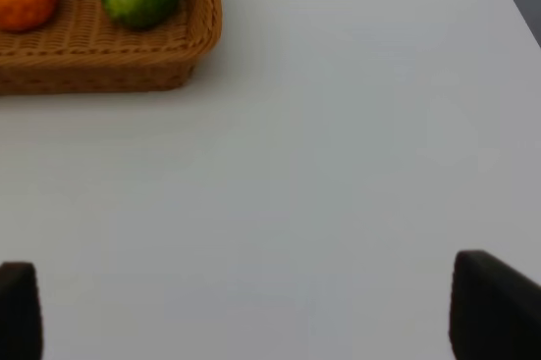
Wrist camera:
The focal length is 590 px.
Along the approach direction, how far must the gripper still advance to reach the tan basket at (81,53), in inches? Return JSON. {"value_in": 15.0}
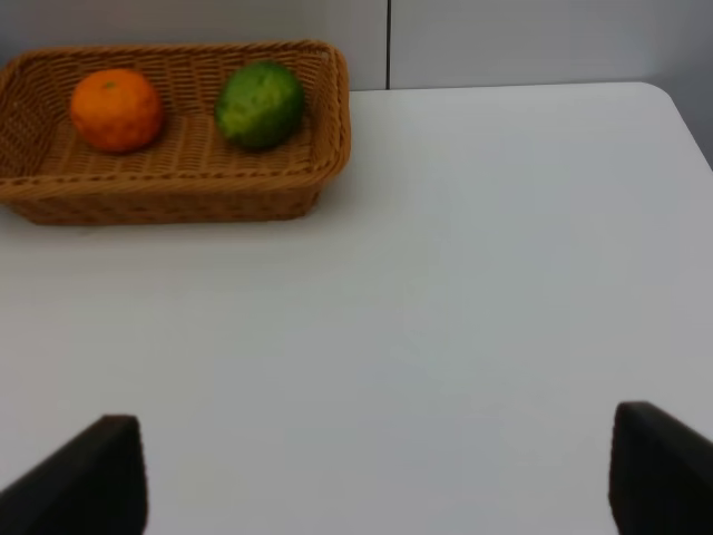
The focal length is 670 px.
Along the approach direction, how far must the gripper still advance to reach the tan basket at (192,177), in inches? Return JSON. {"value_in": 15.1}
